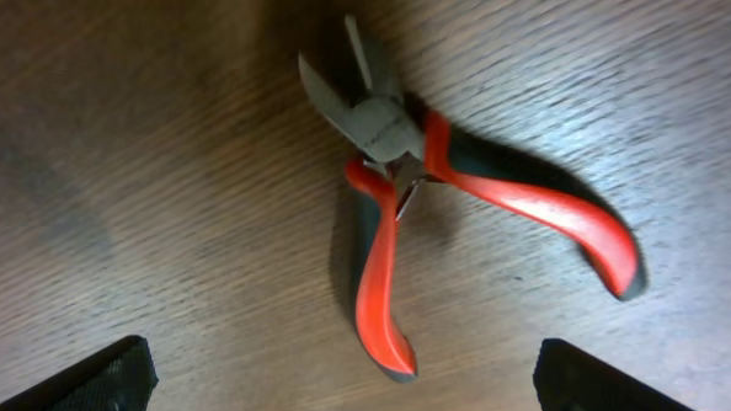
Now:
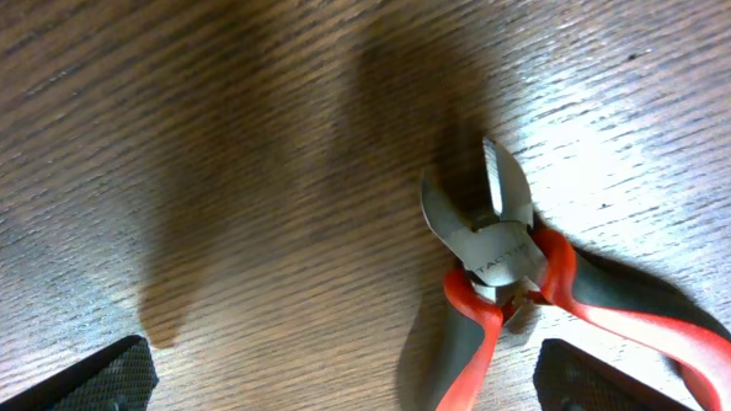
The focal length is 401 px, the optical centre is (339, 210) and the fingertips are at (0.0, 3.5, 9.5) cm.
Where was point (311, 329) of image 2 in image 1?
[246, 226]
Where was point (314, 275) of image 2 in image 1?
[239, 169]
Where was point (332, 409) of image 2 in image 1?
[280, 310]
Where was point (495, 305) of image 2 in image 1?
[388, 183]
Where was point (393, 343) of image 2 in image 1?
[321, 239]
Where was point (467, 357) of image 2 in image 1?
[372, 234]
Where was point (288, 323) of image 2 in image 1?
[225, 220]
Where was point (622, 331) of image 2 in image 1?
[507, 202]
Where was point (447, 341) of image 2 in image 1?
[359, 227]
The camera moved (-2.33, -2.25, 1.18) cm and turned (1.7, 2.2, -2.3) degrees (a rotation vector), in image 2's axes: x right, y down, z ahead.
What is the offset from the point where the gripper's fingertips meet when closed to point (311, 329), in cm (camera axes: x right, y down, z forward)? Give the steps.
Match in image 1: (246, 226)
Lens distortion: small
Corrected for the turn = (246, 226) rotated by (-1.7, -2.2, 2.3) degrees = (229, 234)
Shift in y = 234 - 329 = -95 px
Pixels from centre = 234 - 210 = 24 px
Depth = (focal length × move down - pixels from centre × move ahead) / shift = (401 × (-2.25) - 24 × 1.18) / (-95) = (-902.25 - 28.32) / (-95) = -930.57 / (-95) = 9.8 cm
Right of the camera = (x - centre x) × depth / focal length = (311 - 339) × 9.8 / 401 = -0.7 cm
Down from the camera = (y - centre y) × depth / focal length = (329 - 210) × 9.8 / 401 = 2.9 cm
From the fingertips = (right, down, depth) - fingertips = (-0.7, 2.9, 9.8) - (0.0, 3.5, 9.5) = (-0.7, -0.6, 0.3) cm
If I closed now, would that point be between the fingertips? maybe
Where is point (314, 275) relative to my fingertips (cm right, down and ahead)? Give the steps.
Match in image 1: (239, 169)
Lens distortion: small
Corrected for the turn = (239, 169) rotated by (-1.7, -2.2, 2.3) degrees = (224, 176)
Shift in y = 176 - 275 = -99 px
Pixels from centre = 176 - 210 = -34 px
Depth = (focal length × move down - pixels from centre × move ahead) / shift = (401 × (-2.25) - (-34) × 1.18) / (-99) = (-902.25 - (-40.12)) / (-99) = -862.13 / (-99) = 8.7 cm
Right of the camera = (x - centre x) × depth / focal length = (314 - 339) × 8.7 / 401 = -0.5 cm
Down from the camera = (y - centre y) × depth / focal length = (275 - 210) × 8.7 / 401 = 1.4 cm
From the fingertips = (right, down, depth) - fingertips = (-0.5, 1.4, 8.7) - (0.0, 3.5, 9.5) = (-0.5, -2.1, -0.8) cm
If I closed now, would that point be between the fingertips? no
